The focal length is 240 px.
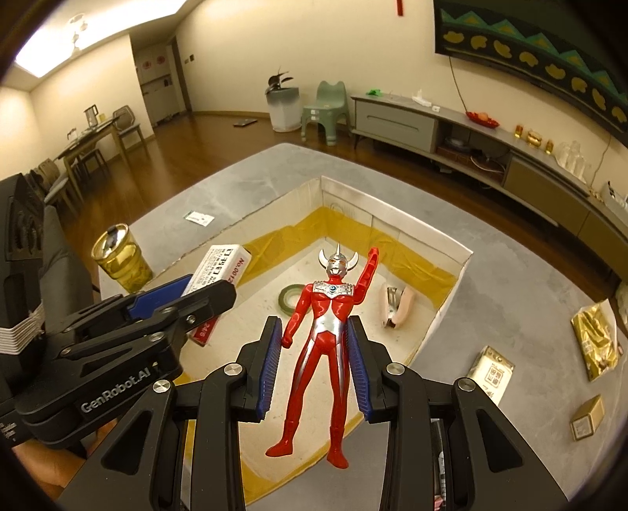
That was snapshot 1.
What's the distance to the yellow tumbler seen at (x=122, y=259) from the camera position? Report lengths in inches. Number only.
12.1
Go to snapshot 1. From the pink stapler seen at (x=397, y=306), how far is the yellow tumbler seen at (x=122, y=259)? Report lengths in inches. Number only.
16.5
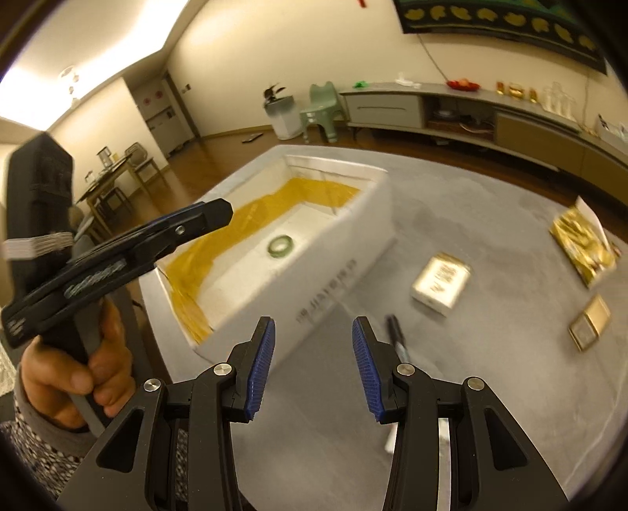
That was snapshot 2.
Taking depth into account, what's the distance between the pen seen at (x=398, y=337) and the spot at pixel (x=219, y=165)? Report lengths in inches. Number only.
113.3
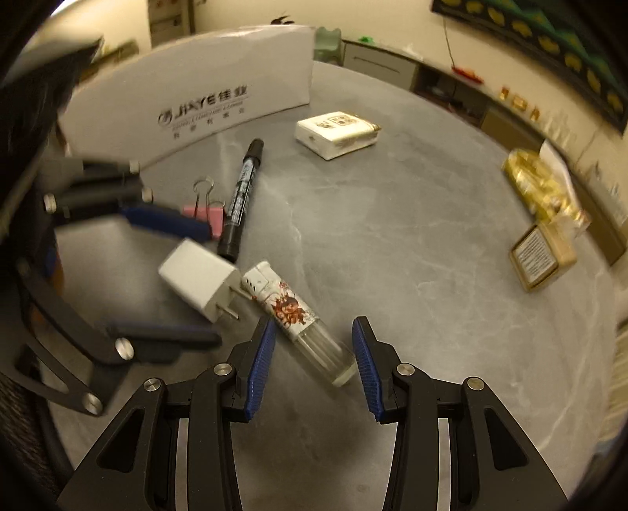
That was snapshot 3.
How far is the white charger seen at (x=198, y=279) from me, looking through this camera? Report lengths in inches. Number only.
4.7
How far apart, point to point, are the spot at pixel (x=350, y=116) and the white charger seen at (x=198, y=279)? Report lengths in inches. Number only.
8.7
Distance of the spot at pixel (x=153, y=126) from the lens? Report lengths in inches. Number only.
7.1
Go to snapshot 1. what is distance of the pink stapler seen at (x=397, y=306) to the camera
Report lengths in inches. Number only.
11.2
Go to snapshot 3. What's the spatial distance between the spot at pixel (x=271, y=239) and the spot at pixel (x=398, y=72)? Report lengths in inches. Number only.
64.0
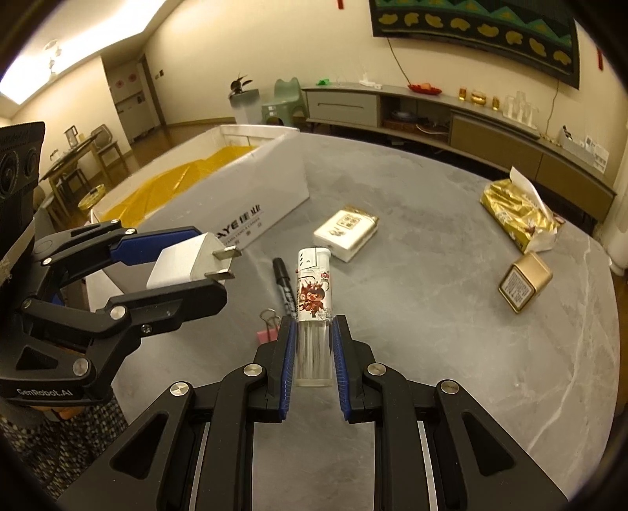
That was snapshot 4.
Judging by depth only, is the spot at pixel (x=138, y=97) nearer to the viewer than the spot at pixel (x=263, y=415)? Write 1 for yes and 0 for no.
0
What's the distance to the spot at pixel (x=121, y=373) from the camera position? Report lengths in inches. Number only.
8.3
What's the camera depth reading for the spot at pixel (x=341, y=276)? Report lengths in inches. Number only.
10.8
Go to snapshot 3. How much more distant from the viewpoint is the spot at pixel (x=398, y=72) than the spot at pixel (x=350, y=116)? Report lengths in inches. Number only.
35.1
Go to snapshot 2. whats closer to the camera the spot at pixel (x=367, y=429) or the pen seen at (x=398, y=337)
spot at pixel (x=367, y=429)
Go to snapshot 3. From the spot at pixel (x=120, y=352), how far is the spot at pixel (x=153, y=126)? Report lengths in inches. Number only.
8.9
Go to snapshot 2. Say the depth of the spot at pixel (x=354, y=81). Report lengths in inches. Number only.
63.7
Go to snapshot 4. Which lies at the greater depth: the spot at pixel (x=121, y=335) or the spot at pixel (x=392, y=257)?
spot at pixel (x=392, y=257)
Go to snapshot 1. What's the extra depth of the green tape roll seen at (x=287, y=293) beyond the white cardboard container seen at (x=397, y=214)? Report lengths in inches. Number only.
2.9
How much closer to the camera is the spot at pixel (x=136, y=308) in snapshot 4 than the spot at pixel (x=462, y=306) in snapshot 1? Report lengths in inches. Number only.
8.6
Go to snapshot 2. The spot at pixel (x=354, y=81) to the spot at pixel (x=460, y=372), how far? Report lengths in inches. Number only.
85.4
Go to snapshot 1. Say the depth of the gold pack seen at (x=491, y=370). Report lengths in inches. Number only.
8.0
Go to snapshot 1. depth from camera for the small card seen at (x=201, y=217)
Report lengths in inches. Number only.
19.6
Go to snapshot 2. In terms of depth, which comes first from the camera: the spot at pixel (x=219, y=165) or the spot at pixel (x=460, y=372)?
spot at pixel (x=460, y=372)
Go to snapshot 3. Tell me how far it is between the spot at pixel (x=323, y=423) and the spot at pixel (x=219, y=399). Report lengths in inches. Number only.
2.6
